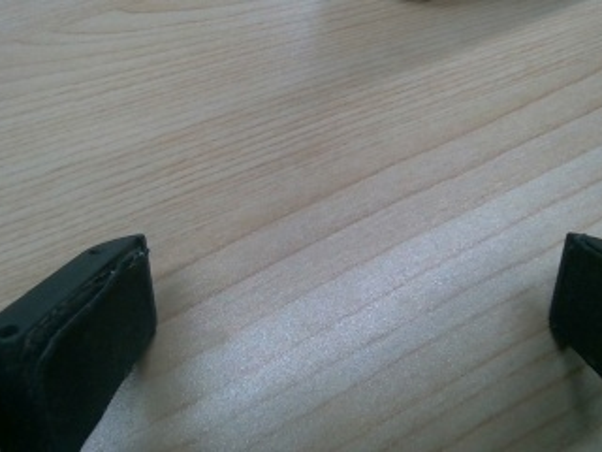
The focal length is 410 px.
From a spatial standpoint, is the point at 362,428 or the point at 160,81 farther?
the point at 160,81

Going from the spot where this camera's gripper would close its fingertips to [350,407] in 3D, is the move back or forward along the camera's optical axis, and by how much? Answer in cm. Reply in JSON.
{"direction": "back", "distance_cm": 2.2}

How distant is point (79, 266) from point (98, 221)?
46mm

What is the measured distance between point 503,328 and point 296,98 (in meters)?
0.09

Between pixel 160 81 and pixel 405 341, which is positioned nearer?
pixel 405 341

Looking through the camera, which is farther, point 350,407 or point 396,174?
point 396,174

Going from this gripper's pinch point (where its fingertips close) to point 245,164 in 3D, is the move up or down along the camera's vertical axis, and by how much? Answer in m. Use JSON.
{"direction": "up", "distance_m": 0.025}

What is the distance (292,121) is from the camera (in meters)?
0.13

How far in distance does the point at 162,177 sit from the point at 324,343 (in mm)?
66

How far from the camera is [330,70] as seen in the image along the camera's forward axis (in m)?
0.14

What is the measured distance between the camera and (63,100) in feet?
0.43

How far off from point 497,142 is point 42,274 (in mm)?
133

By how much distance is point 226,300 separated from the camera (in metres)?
0.10

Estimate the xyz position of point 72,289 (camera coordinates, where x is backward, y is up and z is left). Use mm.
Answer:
(-64, -10, 36)

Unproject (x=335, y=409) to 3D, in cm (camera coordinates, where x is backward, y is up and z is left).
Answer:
(-9.1, -4.1, -0.8)

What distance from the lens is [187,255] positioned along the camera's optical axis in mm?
109

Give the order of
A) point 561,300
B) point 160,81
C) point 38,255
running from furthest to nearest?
point 160,81 → point 38,255 → point 561,300

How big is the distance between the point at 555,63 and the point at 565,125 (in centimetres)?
2.6

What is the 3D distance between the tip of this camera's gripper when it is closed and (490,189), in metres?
0.05

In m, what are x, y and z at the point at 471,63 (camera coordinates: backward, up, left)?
(-0.136, 0.055, -0.057)

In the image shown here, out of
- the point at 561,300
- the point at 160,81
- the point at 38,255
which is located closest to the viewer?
the point at 561,300

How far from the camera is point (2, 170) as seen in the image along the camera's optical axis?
0.12m

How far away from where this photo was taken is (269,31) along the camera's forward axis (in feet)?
0.47

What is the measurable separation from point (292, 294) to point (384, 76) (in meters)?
0.08

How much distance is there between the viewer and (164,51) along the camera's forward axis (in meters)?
0.14

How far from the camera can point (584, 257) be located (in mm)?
77

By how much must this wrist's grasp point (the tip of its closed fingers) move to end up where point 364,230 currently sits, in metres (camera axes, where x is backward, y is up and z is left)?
(0.003, 0.006, -0.005)
